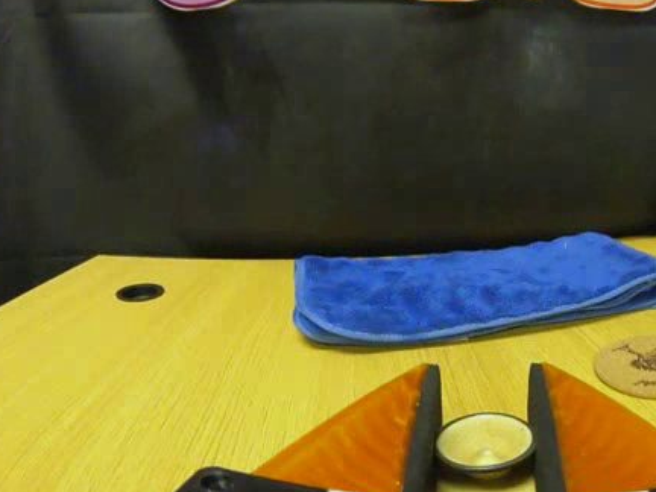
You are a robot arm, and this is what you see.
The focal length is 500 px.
Could you estimate how much farther the folded blue towel near column 482, row 289 is from the camera than the wooden table near column 125, row 395 (inches)?
3.6 inches
Find which of the teacup lid near column 485, row 445 and the surface at column 342, row 280 lies farther from the camera.
The surface at column 342, row 280
How far back from the lens is the surface at column 169, row 111 (inches)?
22.9 inches
Which is the far one, the surface at column 176, row 371 or the surface at column 632, row 47?
The surface at column 632, row 47
What's nearer the camera in this picture, the surface at column 160, row 284 or the surface at column 451, row 296?
The surface at column 451, row 296
depth from camera for the surface at column 514, row 274
Measure in inches.
16.4 inches
